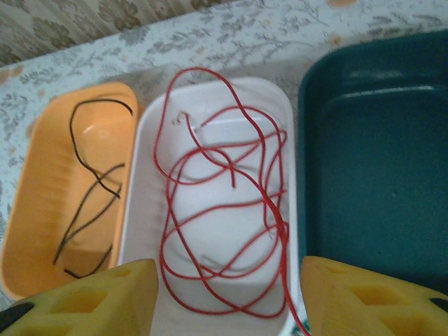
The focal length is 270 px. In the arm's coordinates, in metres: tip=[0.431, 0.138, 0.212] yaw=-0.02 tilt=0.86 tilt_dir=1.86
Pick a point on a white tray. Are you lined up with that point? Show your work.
White tray: pixel (134, 224)
Where the gripper would land if lowered straight down: (284, 271)
Offset right in the image ≈ -0.145 m
Offset up in the image ≈ 0.046 m
Image right, in the arm's axes = (cos(yaw), sin(yaw)) = (cos(-0.02), sin(-0.02)) = (1.000, -0.020)
Image up, in the arm's axes = (-sin(yaw), cos(yaw)) = (0.020, 1.000)
Move = offset right * image right + offset up * image up = -0.145 * (1.000, -0.020) + 0.046 * (0.020, 1.000) = (-0.144, 0.049) m
Target = tip + move = (0.431, 0.138) + (-0.144, 0.049) = (0.287, 0.187) m
Length of the move = sqrt((-0.144)^2 + 0.049^2) = 0.152 m
Lined up (within 0.02 m)? 0.152 >= 0.02, so no
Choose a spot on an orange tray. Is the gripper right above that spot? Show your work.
Orange tray: pixel (42, 211)
Where the gripper would land if lowered straight down: (284, 271)
Offset right in the image ≈ -0.301 m
Offset up in the image ≈ 0.075 m
Image right, in the arm's axes = (cos(yaw), sin(yaw)) = (cos(-0.02), sin(-0.02)) = (1.000, -0.020)
Image up, in the arm's axes = (-sin(yaw), cos(yaw)) = (0.020, 1.000)
Move = offset right * image right + offset up * image up = -0.301 * (1.000, -0.020) + 0.075 * (0.020, 1.000) = (-0.299, 0.081) m
Target = tip + move = (0.431, 0.138) + (-0.299, 0.081) = (0.132, 0.219) m
Length of the move = sqrt((-0.299)^2 + 0.081^2) = 0.310 m
Lined up (within 0.02 m)? 0.310 >= 0.02, so no
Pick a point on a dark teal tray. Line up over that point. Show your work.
Dark teal tray: pixel (378, 176)
Where the gripper would land if lowered straight down: (284, 271)
Offset right in the image ≈ 0.089 m
Offset up in the image ≈ 0.084 m
Image right, in the arm's axes = (cos(yaw), sin(yaw)) = (cos(-0.02), sin(-0.02)) = (1.000, -0.020)
Image up, in the arm's axes = (-sin(yaw), cos(yaw)) = (0.020, 1.000)
Move = offset right * image right + offset up * image up = 0.089 * (1.000, -0.020) + 0.084 * (0.020, 1.000) = (0.091, 0.082) m
Target = tip + move = (0.431, 0.138) + (0.091, 0.082) = (0.522, 0.220) m
Length of the move = sqrt(0.091^2 + 0.082^2) = 0.122 m
Lined up already (within 0.02 m)? 0.122 >= 0.02, so no
